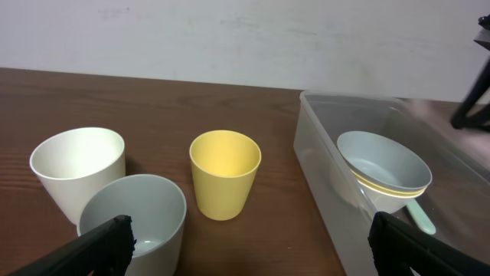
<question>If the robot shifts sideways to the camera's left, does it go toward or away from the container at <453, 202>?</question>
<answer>Away from.</answer>
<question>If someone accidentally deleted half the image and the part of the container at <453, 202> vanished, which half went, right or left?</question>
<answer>Right.</answer>
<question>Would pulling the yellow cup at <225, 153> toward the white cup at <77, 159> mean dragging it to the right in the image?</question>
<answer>No.</answer>
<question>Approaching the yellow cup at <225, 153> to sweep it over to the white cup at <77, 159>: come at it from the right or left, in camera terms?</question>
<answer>Right.</answer>
